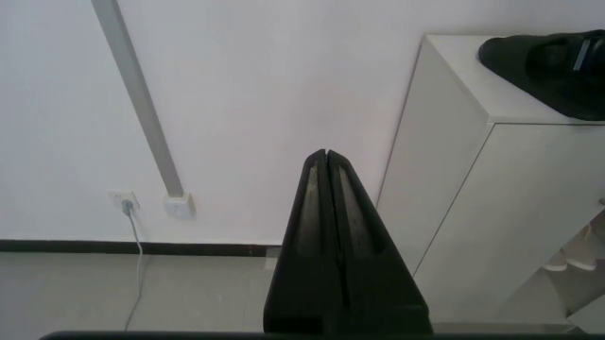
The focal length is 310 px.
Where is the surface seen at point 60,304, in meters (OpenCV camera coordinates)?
(-0.777, 0.424, 0.983)

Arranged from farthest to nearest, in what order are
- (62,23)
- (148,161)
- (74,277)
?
(74,277), (148,161), (62,23)

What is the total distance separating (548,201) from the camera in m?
0.509

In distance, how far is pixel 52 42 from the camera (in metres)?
0.624

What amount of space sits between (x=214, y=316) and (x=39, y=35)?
0.872 m

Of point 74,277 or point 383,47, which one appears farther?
point 74,277

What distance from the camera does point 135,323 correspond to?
0.953 m

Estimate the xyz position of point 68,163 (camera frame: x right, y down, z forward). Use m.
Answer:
(-0.635, -0.029, 0.831)

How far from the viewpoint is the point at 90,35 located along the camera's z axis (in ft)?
2.021

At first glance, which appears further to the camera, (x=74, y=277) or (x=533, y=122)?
(x=74, y=277)

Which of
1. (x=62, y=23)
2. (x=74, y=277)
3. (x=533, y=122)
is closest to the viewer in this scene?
(x=533, y=122)

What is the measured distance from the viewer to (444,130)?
0.520 metres

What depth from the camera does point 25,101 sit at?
708mm

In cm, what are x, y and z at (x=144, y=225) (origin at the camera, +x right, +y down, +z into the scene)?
(-51.6, 16.9, 100.9)

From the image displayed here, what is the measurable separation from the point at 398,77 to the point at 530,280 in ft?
2.696

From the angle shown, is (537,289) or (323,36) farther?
(537,289)

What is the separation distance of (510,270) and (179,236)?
963mm

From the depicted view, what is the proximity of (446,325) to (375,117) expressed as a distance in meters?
0.675

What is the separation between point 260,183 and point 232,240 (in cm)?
30.0

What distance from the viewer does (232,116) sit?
0.741 m

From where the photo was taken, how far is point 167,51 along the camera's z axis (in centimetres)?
64.3

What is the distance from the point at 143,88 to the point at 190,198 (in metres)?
0.351

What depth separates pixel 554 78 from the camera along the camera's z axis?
43.6cm
